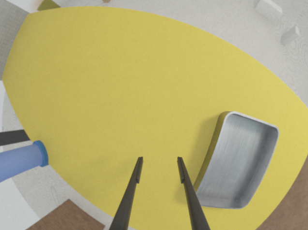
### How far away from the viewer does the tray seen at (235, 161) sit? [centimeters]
20.2 cm

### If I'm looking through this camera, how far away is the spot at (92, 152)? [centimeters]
26.1 cm

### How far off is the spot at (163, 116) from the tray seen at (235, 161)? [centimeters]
16.5 cm

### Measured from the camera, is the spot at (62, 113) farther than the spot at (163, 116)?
yep

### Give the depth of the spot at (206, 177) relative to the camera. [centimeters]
21.4 cm

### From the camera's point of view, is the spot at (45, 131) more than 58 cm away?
nope

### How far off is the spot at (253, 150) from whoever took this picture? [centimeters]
19.4 cm

